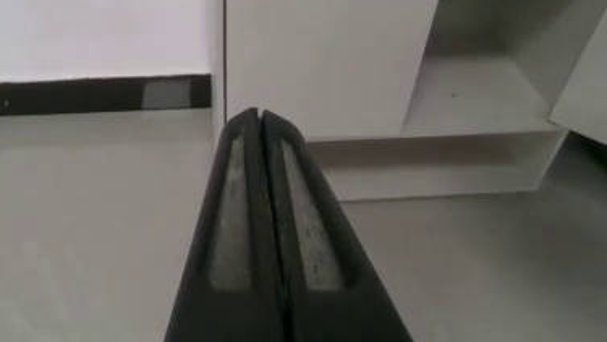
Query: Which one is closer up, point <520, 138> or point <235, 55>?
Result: Point <235, 55>.
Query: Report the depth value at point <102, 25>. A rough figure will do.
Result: 868 mm.
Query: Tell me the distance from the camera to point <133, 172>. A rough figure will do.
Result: 874 mm.
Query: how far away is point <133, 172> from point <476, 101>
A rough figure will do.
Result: 564 mm.
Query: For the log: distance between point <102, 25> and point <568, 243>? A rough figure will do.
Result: 832 mm.
